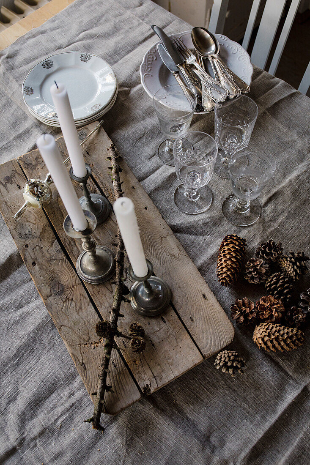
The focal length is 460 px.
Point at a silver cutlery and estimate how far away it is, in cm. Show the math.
Position in the image: (179, 61)
Edge pixels: (153, 24), (201, 99)
Span in pixels = sqrt((201 - 153)**2 + (99 - 24)**2) = 89 px
Actual span ~ 17.4 cm
Depth = focal length * actual span / span in pixels = 460 * 17.4 / 89 = 89.9 cm
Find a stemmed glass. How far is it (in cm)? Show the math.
Position in the image: (194, 171)
Edge pixels: (191, 214), (196, 131)
Span in pixels = sqrt((196 - 191)**2 + (214 - 131)**2) = 83 px
Actual span ~ 14.5 cm
Depth = focal length * actual span / span in pixels = 460 * 14.5 / 83 = 80.4 cm
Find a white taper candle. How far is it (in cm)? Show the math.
Position in the image: (61, 179)
Edge pixels: (42, 135), (83, 229)
Span in pixels = sqrt((83 - 42)**2 + (229 - 135)**2) = 103 px
Actual span ~ 12.4 cm
Depth = focal length * actual span / span in pixels = 460 * 12.4 / 103 = 55.4 cm
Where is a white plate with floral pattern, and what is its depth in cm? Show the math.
Position in the image: (165, 78)
Edge pixels: (140, 70), (248, 56)
Span in pixels = sqrt((248 - 140)**2 + (70 - 56)**2) = 109 px
Actual span ~ 21.9 cm
Depth = focal length * actual span / span in pixels = 460 * 21.9 / 109 = 92.4 cm
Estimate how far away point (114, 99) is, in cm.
93.0
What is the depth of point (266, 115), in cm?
89.9
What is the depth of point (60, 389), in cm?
67.7
